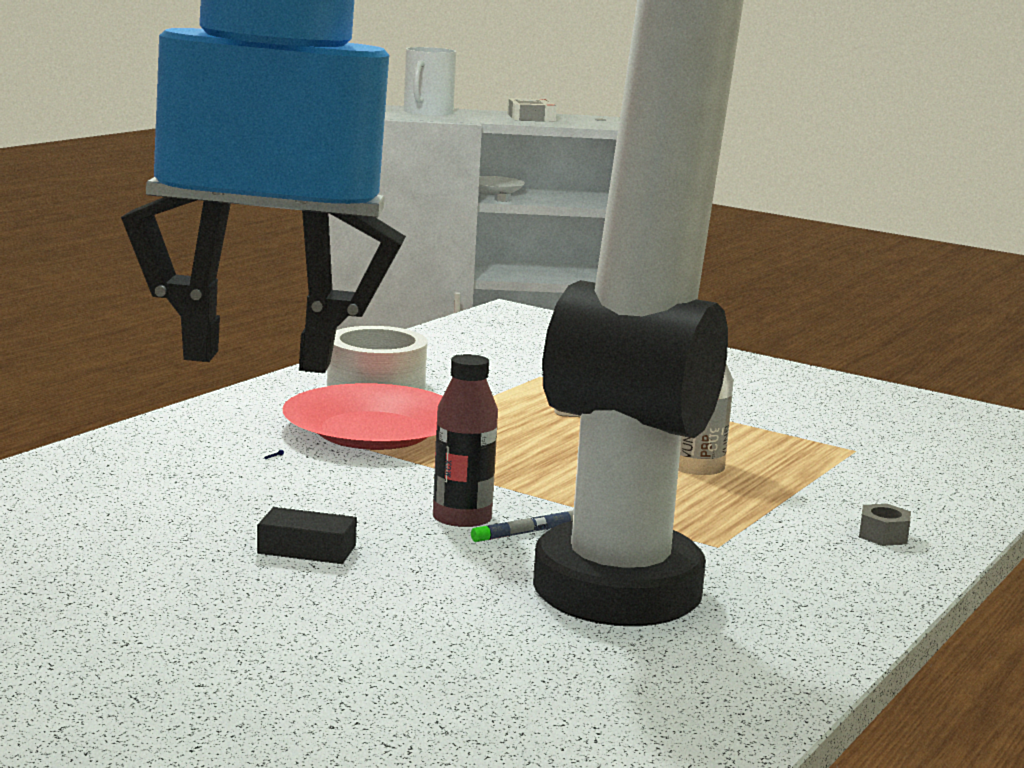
Which is the more distant of the plate near (366,414) and the bottle near (465,445)? The plate.
How far is the nut near (885,524) away from the plate near (366,414)? 1.6 ft.
Depth-wise, point (743,363) or the nut near (885,524): which comes first? The nut near (885,524).
How far is point (913,765) from where the picture was taken? 7.4 ft.
closer one? point (476,450) / point (890,454) Point (476,450).
the depth at point (412,491)? 4.5 ft.
I'd like the distance from the camera to point (606,231). 3.7 ft.
